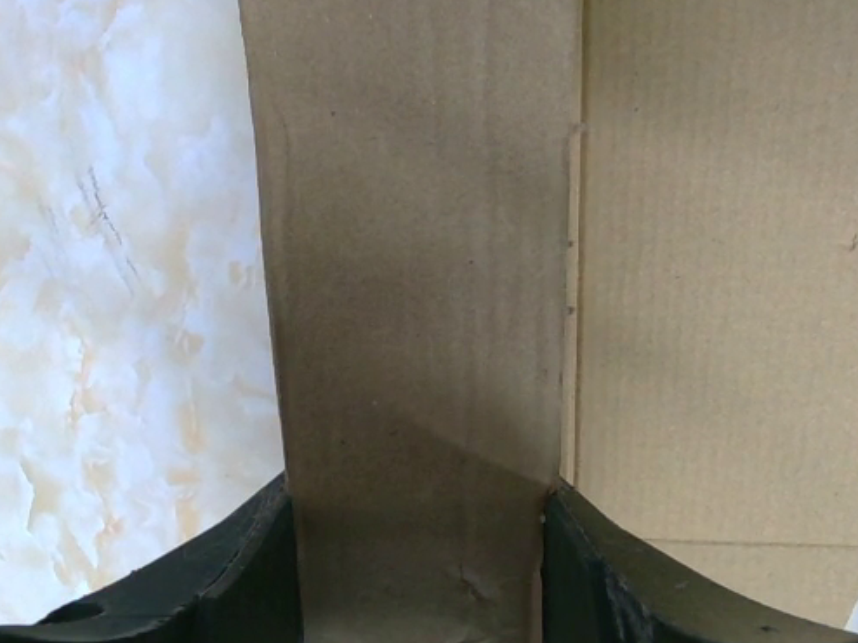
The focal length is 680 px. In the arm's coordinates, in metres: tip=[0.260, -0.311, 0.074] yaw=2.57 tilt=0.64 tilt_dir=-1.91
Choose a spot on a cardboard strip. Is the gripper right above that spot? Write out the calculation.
Cardboard strip: pixel (414, 103)
Spot straight below the gripper: (421, 486)
Offset right in the picture ≈ 0.004 m
Offset up in the picture ≈ 0.074 m
Picture right, in the arm's axes = (cos(yaw), sin(yaw)) = (cos(2.57), sin(2.57)) = (-0.841, 0.541)
Picture up, in the arm's axes = (-sin(yaw), cos(yaw)) = (-0.541, -0.841)
Move = offset right * picture right + offset up * picture up = 0.004 * (-0.841, 0.541) + 0.074 * (-0.541, -0.841) = (-0.043, -0.060) m
Target = tip + move = (0.260, -0.311) + (-0.043, -0.060) = (0.217, -0.371) m
Length of the move = sqrt((-0.043)^2 + (-0.060)^2) = 0.074 m
Lined up (within 0.02 m)? 0.074 >= 0.02, so no
